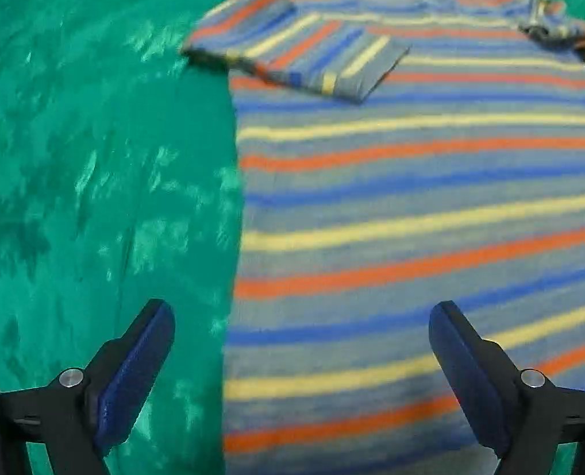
[INFO] the spot at pixel [580, 46] depth (from camera): 266 millimeters
[INFO] the spot at pixel [380, 199] camera depth: 222 millimeters
[INFO] depth order the spot at pixel [411, 46] vs the spot at pixel [52, 212] - farther: the spot at pixel [411, 46]
[INFO] real distance the spot at pixel [380, 199] to the spot at pixel [580, 46]: 344 millimeters
[INFO] range to the spot at pixel [124, 188]: 239 millimeters
[INFO] estimated depth of the spot at pixel [122, 116]: 275 millimeters
[INFO] the spot at pixel [277, 326] z distance from camera: 193 millimeters
